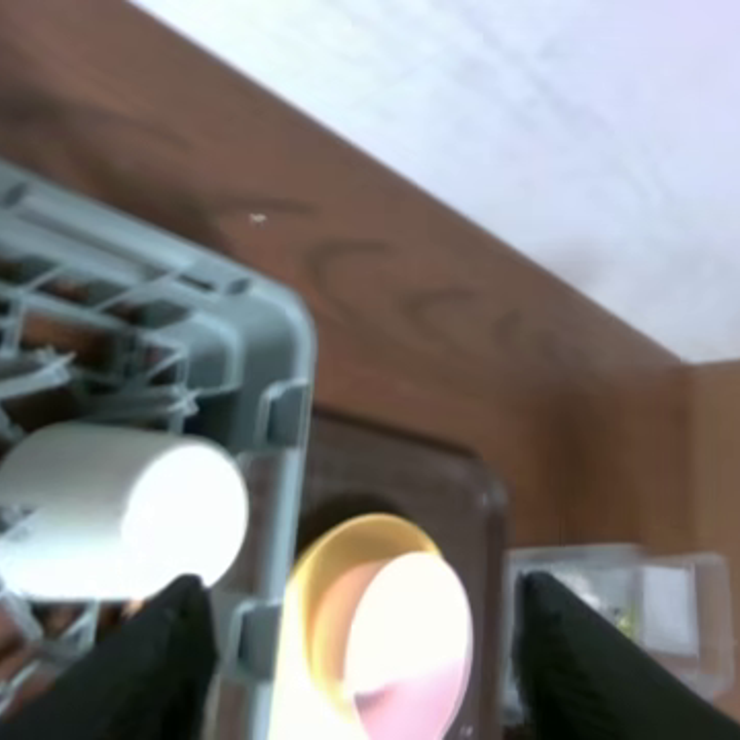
The left/right displacement of the white cup located at (130, 494) relative to the tool tip is 76 mm to the left.
The distance from the camera to the white cup located at (130, 494) is 227 mm.
